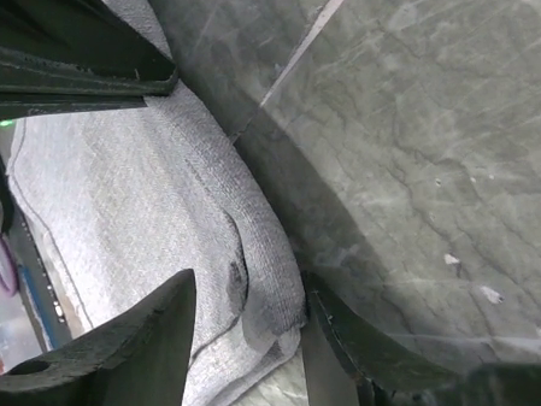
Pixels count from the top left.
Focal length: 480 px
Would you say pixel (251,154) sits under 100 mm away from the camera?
no
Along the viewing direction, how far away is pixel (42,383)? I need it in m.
0.062 m or so.
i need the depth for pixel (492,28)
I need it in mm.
Estimated at 94 mm.
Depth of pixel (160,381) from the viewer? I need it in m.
0.097 m, roughly.
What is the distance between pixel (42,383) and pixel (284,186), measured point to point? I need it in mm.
99 mm
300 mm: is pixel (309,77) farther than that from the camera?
no
